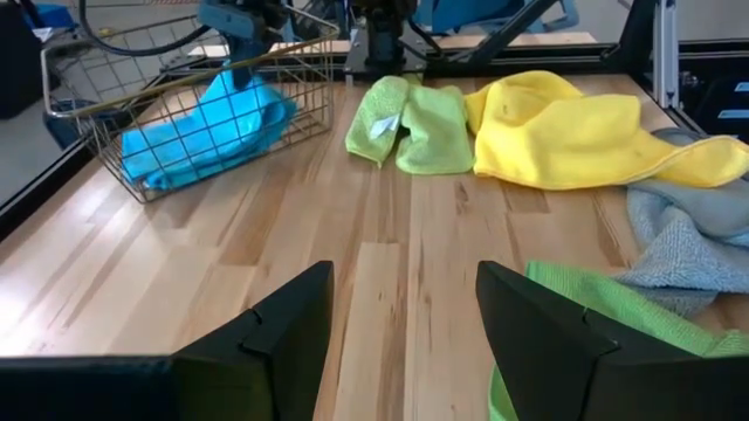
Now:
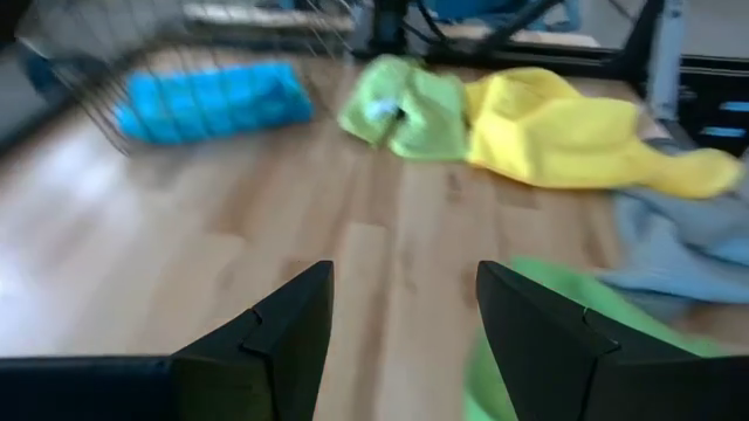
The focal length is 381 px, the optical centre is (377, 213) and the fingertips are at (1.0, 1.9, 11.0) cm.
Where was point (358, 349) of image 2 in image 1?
[382, 371]
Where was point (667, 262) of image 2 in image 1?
[685, 255]
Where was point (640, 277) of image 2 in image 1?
[658, 273]
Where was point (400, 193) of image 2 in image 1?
[410, 209]
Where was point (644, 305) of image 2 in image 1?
[667, 303]
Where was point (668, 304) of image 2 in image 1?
[692, 300]
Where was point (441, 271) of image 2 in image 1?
[456, 284]
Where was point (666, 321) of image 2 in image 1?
[691, 318]
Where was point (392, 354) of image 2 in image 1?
[412, 370]
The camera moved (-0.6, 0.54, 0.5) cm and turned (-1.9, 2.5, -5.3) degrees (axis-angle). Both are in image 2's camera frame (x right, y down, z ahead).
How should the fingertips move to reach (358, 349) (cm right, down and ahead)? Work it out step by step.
Match in image 1: (382, 371)
Lens distortion: small
With the camera's turn undone = (382, 371) rotated by (1.9, -2.5, 5.3) degrees = (352, 356)
Disparity in y = 356 − 349 = 7 px, too small to triangulate
Depth by eye ≈ 25.9 cm
Right of the camera = (x − centre x) × depth / focal length = (358 − 377) × 25.9 / 381 = -1.3 cm
Down from the camera = (y − centre y) × depth / focal length = (349 − 213) × 25.9 / 381 = 9.2 cm
Offset = (right, down, depth) − fingertips = (-1.3, 9.2, 25.9) − (1.0, 1.9, 11.0) = (-2.3, 7.3, 14.9) cm
Would the fingertips close on that exact spot? no
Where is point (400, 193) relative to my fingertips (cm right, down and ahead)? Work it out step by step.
Match in image 1: (410, 209)
Lens distortion: small
With the camera's turn undone = (410, 209) rotated by (1.9, -2.5, 5.3) degrees = (394, 199)
Disparity in x = 394 − 400 = -6 px, too small to triangulate
Depth by eye ≈ 37.4 cm
Right of the camera = (x − centre x) × depth / focal length = (400 − 377) × 37.4 / 381 = 2.3 cm
Down from the camera = (y − centre y) × depth / focal length = (193 − 213) × 37.4 / 381 = -2.0 cm
Offset = (right, down, depth) − fingertips = (2.3, -2.0, 37.4) − (1.0, 1.9, 11.0) = (1.3, -3.9, 26.4) cm
Would the fingertips close on that exact spot? no
